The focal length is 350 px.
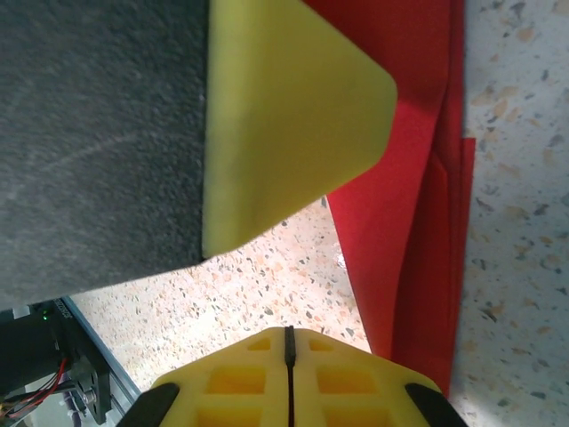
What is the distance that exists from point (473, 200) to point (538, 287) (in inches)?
0.89

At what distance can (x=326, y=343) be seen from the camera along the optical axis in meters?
0.08

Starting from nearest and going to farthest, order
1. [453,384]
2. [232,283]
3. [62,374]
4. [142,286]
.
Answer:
[453,384] < [232,283] < [142,286] < [62,374]

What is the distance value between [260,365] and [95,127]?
0.05 m

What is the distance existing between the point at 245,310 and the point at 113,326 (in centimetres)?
17.0

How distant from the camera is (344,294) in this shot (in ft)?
0.36

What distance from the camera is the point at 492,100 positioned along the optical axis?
0.07m

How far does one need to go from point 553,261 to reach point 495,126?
0.03 metres

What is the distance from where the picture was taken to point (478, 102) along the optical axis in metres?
0.07

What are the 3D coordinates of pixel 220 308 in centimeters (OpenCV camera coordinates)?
(-3.0, 4.1, 15.8)

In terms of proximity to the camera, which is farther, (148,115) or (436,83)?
(436,83)

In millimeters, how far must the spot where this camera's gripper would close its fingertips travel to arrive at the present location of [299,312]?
31

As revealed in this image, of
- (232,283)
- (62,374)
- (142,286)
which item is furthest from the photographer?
(62,374)

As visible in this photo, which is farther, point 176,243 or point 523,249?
point 523,249

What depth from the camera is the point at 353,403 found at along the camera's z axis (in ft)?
0.19

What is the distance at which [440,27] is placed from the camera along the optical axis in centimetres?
7.5

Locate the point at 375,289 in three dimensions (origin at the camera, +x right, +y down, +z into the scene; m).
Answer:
(0.026, 0.021, 0.099)

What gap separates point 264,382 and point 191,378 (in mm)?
14

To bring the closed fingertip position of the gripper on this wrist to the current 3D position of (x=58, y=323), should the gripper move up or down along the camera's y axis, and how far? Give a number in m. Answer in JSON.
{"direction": "down", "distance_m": 0.067}

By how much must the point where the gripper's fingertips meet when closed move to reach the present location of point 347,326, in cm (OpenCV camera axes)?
(1.8, 0.0, 1.7)

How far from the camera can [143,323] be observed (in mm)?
221

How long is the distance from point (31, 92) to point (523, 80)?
0.08m

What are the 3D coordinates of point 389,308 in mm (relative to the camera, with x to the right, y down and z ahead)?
(29, 25, 97)

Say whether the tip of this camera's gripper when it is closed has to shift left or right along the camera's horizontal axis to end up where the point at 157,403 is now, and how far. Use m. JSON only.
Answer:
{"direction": "left", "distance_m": 0.022}

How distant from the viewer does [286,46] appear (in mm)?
40

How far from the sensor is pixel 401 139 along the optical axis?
3.33 inches
